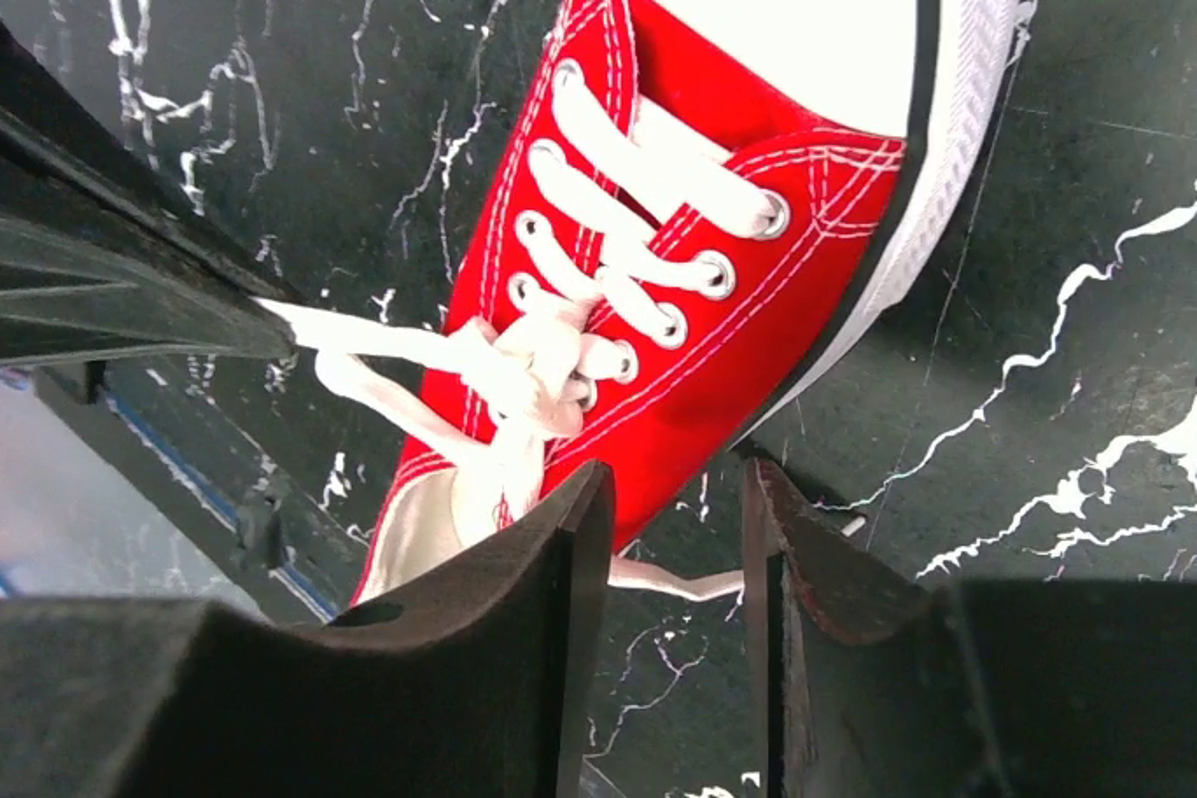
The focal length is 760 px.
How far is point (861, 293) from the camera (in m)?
0.152
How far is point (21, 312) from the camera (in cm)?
17.8
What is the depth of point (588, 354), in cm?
16.9
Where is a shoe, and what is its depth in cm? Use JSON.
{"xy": [746, 142], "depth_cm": 14.1}
